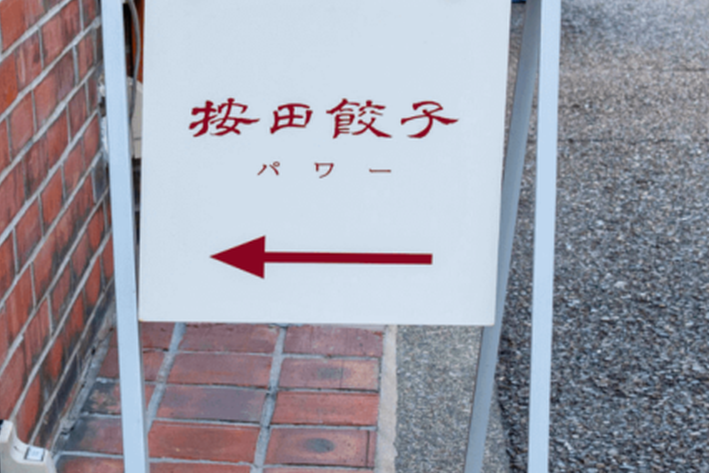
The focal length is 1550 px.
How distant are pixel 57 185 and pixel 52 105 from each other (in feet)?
0.53

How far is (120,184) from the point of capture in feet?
7.27

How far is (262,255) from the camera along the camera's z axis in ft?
7.49

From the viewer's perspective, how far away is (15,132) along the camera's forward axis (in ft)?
8.82

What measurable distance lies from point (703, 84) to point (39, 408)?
4.31 meters

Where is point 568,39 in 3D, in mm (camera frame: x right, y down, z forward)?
(1033, -959, 7624)

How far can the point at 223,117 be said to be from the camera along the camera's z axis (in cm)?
224

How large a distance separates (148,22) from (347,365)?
133 cm

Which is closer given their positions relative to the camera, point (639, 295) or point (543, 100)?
point (543, 100)

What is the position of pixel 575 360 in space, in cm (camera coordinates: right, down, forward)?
(50, 28, 364)

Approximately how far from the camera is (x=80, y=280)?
10.8 ft

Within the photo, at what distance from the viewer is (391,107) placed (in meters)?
2.27

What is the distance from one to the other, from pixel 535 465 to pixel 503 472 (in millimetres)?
647

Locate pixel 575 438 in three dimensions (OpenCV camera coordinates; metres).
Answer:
(0.45, 0.41, 3.23)

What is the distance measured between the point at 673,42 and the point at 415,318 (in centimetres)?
540

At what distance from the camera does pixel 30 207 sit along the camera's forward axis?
2.79m

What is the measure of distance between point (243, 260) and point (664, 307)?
1.94 metres

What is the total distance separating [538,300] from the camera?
2.37 meters

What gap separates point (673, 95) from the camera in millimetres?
6317
